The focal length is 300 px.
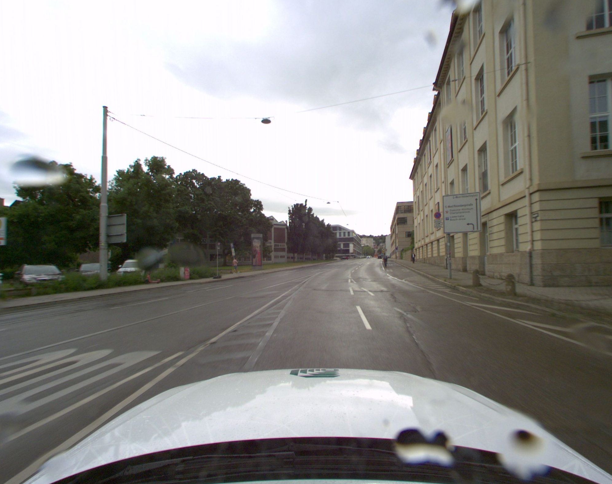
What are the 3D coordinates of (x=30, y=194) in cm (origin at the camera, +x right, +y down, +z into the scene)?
(-2614, -437, 2896)

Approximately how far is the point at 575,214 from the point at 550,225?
94 centimetres

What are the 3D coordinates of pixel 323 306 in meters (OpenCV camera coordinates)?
(0.55, 2.00, 9.27)

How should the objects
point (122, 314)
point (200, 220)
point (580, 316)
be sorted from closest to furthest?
point (580, 316)
point (122, 314)
point (200, 220)

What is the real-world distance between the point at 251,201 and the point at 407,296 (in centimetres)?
4605

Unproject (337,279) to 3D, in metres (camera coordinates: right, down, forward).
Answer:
(2.16, 2.50, 20.04)

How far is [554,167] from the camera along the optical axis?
11.8m

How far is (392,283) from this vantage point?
53.4 feet

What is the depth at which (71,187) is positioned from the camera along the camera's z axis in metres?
28.9

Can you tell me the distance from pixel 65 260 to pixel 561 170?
150ft

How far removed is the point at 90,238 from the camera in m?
29.9

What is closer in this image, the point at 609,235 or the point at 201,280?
the point at 609,235

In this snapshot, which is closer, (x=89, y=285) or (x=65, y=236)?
(x=89, y=285)

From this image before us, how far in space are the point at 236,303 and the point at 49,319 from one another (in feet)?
18.1

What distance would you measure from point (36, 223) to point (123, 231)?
708 inches

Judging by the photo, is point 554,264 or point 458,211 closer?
point 554,264

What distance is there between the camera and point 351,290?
13.3m

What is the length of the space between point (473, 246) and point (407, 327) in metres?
17.2

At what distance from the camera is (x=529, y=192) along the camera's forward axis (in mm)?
12465

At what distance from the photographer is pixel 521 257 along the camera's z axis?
13.3m

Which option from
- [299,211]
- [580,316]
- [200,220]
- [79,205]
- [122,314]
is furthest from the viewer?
[299,211]

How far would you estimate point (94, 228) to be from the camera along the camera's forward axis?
1126 inches

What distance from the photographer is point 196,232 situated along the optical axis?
46183mm
